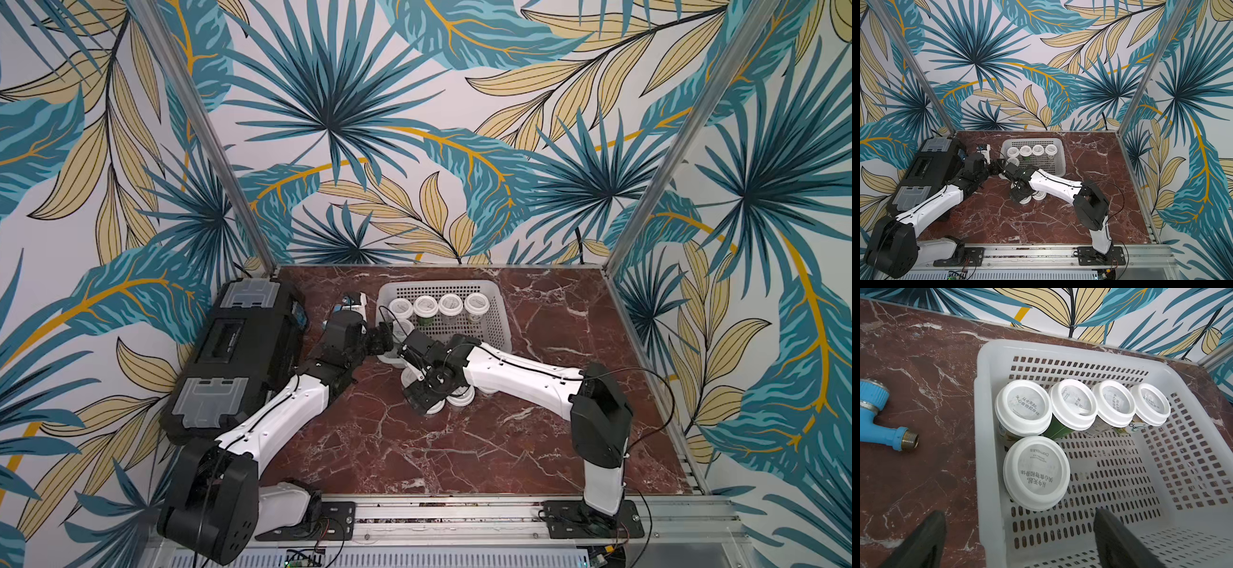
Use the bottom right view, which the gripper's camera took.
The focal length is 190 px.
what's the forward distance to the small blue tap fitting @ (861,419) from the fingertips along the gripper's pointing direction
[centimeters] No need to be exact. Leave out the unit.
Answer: 14
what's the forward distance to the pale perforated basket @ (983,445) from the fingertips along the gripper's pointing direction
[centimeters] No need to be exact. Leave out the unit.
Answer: 8
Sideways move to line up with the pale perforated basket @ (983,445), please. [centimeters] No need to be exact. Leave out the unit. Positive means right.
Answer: -3
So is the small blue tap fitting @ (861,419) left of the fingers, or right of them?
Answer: left
